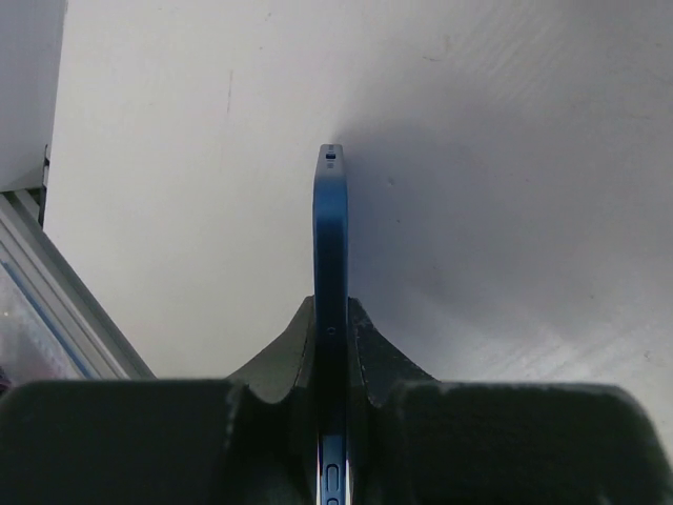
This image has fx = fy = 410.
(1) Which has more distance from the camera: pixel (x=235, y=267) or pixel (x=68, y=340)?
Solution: Pixel (x=68, y=340).
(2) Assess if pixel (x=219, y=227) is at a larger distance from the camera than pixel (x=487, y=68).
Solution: Yep.
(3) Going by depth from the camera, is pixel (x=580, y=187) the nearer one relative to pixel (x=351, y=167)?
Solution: Yep.
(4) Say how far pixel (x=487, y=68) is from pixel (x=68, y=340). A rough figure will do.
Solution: ~40cm.
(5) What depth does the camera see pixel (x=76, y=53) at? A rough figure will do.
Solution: ~23cm.
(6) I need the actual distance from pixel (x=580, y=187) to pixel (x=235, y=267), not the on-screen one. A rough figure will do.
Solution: ~16cm.
